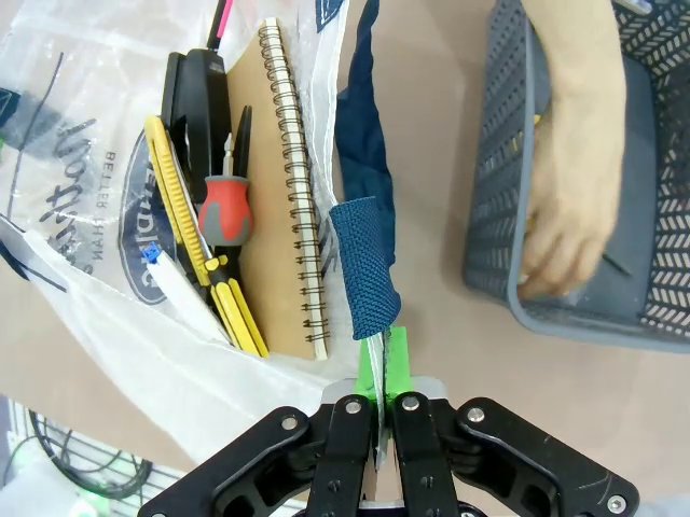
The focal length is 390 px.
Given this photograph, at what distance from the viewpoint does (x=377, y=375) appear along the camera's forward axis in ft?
0.391

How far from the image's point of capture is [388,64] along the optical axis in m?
0.322

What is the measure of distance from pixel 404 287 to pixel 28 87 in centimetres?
49.2

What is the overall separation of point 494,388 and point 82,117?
0.489 metres

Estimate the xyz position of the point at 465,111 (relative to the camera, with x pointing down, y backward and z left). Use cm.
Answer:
(-13.9, -32.2, -10.7)

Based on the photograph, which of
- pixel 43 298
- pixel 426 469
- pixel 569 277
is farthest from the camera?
pixel 43 298

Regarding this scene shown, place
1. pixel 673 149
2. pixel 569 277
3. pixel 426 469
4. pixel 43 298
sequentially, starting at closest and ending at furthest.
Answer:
pixel 426 469
pixel 569 277
pixel 673 149
pixel 43 298

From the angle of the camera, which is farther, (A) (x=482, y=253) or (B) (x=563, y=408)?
(B) (x=563, y=408)

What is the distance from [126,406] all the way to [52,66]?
399 millimetres

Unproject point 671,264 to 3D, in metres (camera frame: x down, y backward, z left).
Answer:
(-0.002, -0.288, -0.318)

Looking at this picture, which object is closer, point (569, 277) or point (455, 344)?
point (569, 277)

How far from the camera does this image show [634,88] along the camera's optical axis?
0.318 meters

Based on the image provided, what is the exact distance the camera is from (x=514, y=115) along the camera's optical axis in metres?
0.220

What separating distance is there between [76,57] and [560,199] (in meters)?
0.497

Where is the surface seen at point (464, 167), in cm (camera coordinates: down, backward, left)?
(-8.6, -32.3, -10.3)

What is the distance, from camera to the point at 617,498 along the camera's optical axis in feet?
0.189

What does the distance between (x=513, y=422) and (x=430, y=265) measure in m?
0.239

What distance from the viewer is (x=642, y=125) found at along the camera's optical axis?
32.0cm

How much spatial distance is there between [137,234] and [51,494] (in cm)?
51.4

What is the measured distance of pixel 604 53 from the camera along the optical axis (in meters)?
0.177

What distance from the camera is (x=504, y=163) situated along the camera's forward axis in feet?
0.769

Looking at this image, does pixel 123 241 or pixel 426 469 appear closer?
pixel 426 469

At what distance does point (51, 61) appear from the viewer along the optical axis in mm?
325
